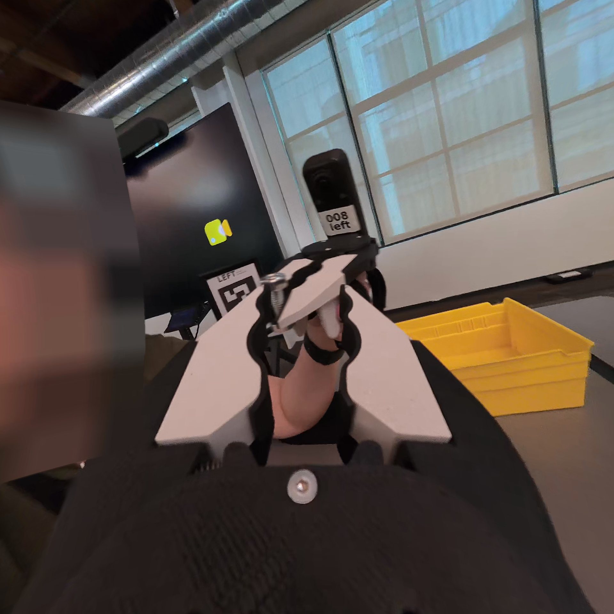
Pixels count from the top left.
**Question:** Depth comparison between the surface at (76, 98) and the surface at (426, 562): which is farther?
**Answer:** the surface at (76, 98)

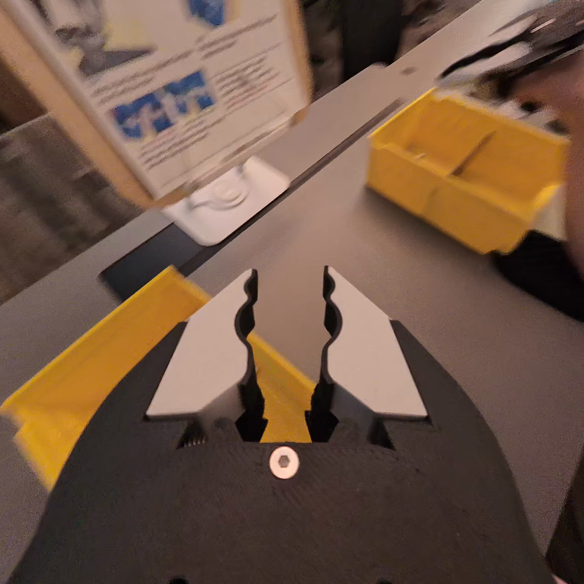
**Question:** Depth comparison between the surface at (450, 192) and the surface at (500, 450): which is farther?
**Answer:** the surface at (450, 192)

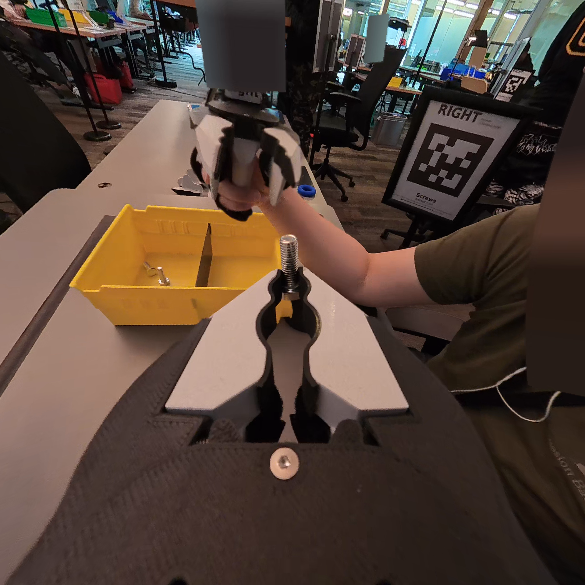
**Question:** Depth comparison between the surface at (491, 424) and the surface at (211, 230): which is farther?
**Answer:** the surface at (211, 230)

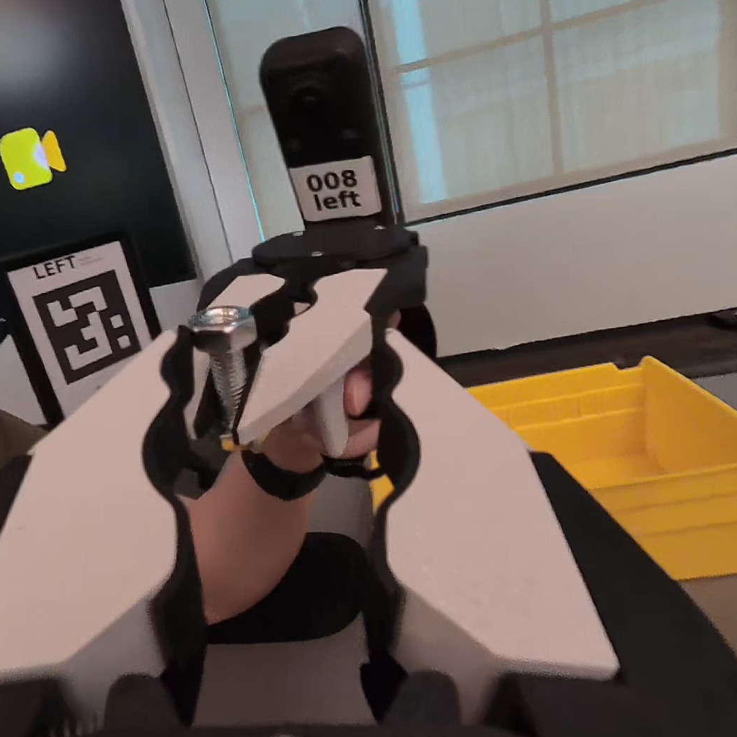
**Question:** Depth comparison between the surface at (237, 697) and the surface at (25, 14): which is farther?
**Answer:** the surface at (25, 14)

